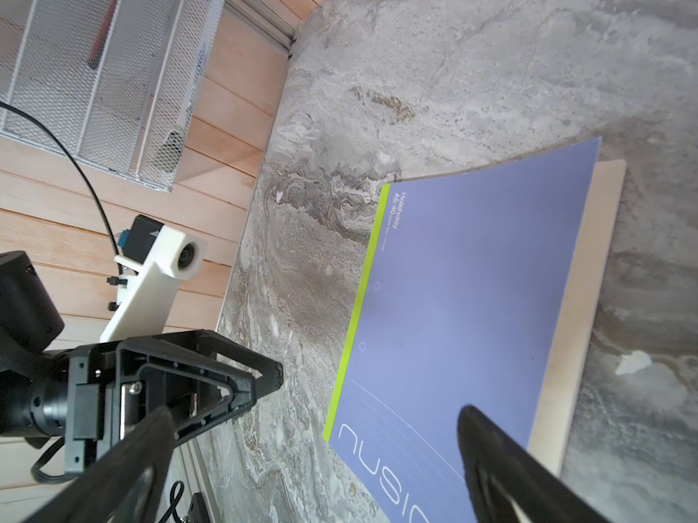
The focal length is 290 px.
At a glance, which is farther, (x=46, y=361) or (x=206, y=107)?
(x=206, y=107)

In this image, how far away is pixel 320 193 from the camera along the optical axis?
0.353 m

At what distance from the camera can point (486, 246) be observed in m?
0.193

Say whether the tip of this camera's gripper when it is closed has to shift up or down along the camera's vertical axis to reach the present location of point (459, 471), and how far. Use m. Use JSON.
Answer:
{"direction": "down", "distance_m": 0.064}

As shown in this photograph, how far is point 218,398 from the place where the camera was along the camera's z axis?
16.7 cm

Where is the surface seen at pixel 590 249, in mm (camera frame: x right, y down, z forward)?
(117, -6, 156)

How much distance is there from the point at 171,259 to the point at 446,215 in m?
0.192

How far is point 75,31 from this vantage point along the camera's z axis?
0.335 m

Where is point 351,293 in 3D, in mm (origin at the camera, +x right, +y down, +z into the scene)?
(1, 28, 277)

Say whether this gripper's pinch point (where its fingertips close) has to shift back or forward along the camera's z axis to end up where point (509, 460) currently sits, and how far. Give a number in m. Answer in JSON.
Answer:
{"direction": "back", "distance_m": 0.019}

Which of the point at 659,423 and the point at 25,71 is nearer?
the point at 659,423

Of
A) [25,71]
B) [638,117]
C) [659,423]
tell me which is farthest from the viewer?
[25,71]

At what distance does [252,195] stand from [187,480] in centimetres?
46.5

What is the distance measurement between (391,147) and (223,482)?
17.39 inches

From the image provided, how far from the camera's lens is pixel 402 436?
0.688 ft

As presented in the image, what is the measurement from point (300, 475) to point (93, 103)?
0.496 metres

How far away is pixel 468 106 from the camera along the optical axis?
22.4cm

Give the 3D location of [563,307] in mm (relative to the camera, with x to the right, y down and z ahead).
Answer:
(106, 22, 159)

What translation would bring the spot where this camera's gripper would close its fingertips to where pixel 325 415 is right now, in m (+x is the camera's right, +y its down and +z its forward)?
(-0.013, 0.082, 0.173)

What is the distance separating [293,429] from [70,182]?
1.512 ft

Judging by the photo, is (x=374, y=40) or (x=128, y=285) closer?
(x=128, y=285)

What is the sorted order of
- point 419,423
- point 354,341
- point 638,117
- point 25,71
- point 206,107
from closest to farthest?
point 638,117, point 419,423, point 354,341, point 25,71, point 206,107

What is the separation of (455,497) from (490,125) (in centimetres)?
21.8

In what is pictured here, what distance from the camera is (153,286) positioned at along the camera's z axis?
0.178m

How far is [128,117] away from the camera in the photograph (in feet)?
1.269

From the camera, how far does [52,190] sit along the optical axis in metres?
0.383

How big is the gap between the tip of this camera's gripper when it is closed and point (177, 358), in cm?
10.3
